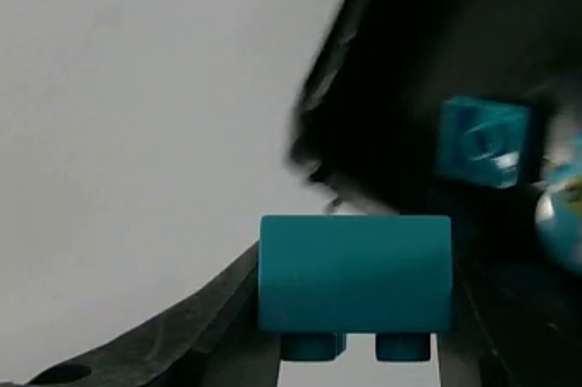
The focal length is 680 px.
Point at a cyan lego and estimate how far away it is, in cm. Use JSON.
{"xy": [484, 133], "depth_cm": 26.9}
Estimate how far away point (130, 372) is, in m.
0.07
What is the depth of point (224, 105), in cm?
36.6
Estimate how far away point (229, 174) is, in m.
0.36
